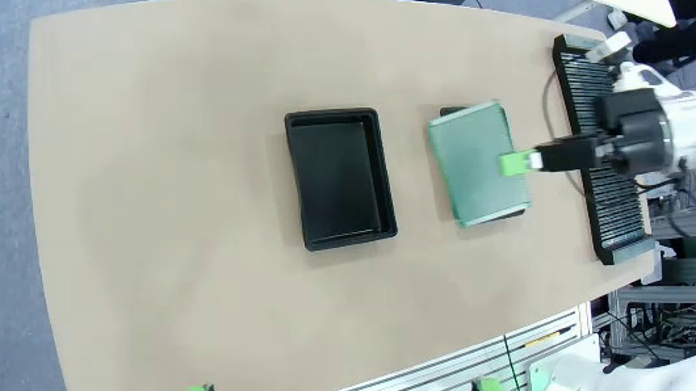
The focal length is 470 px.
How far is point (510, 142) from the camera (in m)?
0.744
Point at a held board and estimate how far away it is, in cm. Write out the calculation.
Location: (481, 165)
Endpoints: (462, 108), (498, 218)
Span in pixels = √((498 − 462)² + (218 − 108)²) = 116 px
True span ≈ 18.7 cm
Distance from the camera = focal length × true span / span in pixels = 470 × 18.7 / 116 = 75.8 cm
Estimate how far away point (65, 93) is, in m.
0.526
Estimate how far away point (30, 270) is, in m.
1.215
